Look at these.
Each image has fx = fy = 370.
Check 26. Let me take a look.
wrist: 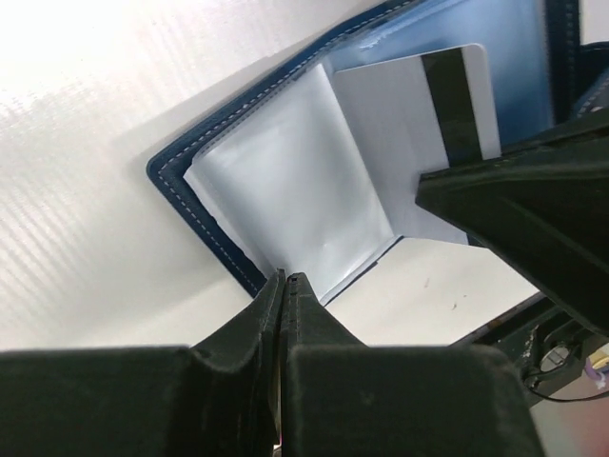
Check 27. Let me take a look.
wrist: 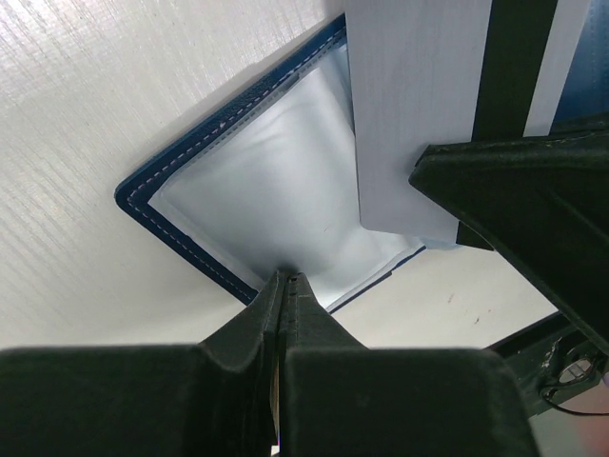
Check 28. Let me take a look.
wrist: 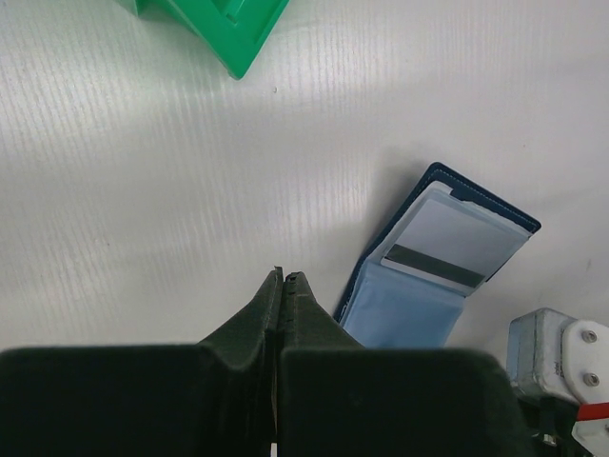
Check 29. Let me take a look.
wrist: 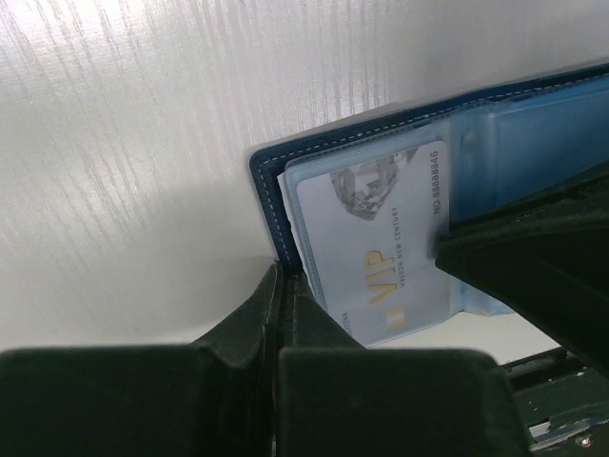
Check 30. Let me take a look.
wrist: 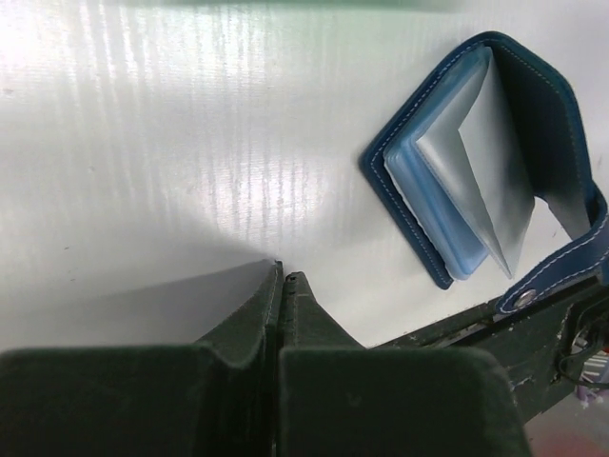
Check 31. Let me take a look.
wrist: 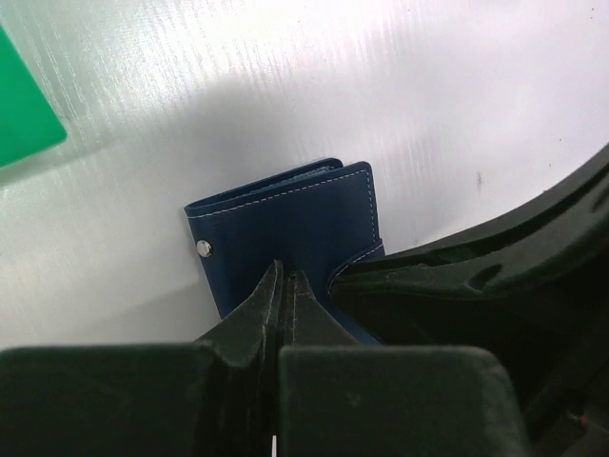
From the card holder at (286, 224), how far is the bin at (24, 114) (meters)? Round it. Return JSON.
{"result_m": 0.09}
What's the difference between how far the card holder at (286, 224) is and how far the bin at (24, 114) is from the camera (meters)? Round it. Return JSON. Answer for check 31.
{"result_m": 0.07}
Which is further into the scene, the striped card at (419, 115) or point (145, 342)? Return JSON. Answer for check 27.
{"result": "point (145, 342)"}
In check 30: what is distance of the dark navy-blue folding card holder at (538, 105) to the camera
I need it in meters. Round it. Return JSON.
{"result_m": 0.15}
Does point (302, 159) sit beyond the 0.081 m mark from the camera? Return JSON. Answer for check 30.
{"result": true}
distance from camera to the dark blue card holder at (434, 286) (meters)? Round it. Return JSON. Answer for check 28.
{"result_m": 0.27}
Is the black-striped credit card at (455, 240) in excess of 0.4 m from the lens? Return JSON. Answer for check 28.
{"result": false}
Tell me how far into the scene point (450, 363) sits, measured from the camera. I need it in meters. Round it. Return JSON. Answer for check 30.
{"result_m": 0.03}
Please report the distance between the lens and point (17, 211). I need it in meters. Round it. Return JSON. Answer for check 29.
{"result_m": 0.12}
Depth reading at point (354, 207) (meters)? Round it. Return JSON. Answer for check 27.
{"result_m": 0.14}
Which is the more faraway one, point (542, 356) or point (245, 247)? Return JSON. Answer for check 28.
{"result": "point (245, 247)"}
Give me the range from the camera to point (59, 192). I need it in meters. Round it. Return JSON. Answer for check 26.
{"result_m": 0.12}
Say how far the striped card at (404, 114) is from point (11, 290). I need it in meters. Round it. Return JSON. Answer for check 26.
{"result_m": 0.15}
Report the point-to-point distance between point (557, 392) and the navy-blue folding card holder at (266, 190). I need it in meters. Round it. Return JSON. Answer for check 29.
{"result_m": 0.24}
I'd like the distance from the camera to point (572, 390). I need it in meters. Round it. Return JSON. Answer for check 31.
{"result_m": 0.08}
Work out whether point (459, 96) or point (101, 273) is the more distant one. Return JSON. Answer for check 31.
{"result": "point (459, 96)"}
